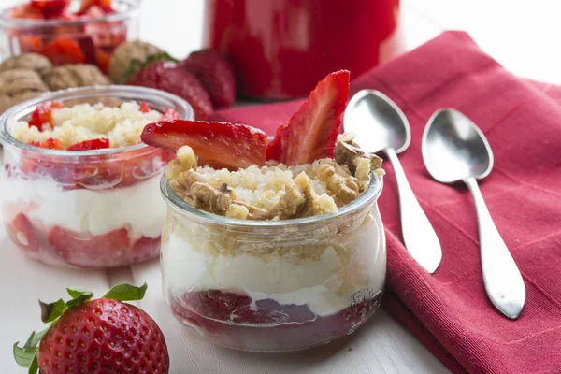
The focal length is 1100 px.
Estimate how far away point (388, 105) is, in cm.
54.7
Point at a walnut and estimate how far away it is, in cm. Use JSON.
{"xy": [75, 77], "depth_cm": 59.4}
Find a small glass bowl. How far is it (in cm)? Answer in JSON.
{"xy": [274, 273], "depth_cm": 38.3}
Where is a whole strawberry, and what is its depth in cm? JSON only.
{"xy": [175, 84], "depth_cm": 58.5}
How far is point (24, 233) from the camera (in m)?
0.457
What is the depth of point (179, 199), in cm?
39.4
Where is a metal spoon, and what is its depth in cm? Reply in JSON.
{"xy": [470, 165], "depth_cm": 50.7}
